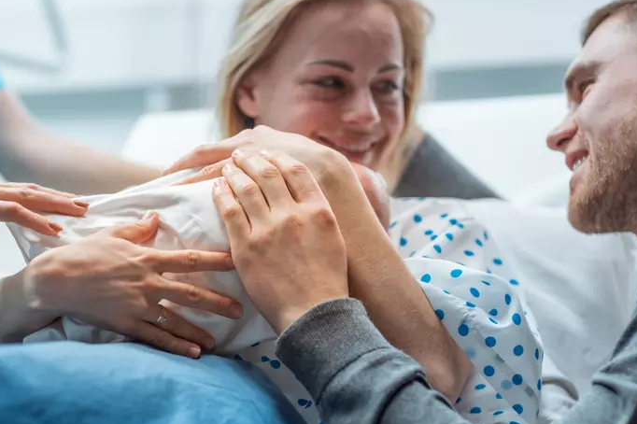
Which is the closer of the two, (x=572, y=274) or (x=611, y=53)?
(x=611, y=53)

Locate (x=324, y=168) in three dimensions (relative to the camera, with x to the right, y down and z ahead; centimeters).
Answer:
(1, -6, 103)

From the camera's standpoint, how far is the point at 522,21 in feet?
8.13

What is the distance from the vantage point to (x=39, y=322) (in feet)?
3.06

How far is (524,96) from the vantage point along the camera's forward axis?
2539mm

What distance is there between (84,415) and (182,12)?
2.31m

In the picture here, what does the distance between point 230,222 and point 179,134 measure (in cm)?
127

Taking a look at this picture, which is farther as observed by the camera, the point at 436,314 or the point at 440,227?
the point at 440,227

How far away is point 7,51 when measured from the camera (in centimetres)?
270

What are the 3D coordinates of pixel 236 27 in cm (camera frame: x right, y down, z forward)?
(-17, -38, 158)

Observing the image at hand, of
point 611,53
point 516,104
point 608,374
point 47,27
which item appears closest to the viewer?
point 608,374

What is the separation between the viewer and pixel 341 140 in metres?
1.42

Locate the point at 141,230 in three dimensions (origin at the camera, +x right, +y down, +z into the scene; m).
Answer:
(-0.22, 0.02, 0.94)

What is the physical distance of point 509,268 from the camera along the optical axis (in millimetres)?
1385

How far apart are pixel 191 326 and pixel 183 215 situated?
0.14m

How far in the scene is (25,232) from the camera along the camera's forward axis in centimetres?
97

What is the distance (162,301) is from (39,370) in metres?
0.21

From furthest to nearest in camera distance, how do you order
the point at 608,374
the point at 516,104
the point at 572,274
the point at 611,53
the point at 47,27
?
the point at 47,27 > the point at 516,104 > the point at 572,274 > the point at 611,53 > the point at 608,374

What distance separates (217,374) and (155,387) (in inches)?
3.1

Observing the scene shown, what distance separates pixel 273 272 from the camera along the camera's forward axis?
2.87 ft

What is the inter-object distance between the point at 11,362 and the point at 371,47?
0.89 m

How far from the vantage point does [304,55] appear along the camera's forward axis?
1.41 m

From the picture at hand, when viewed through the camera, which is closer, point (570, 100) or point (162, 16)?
point (570, 100)
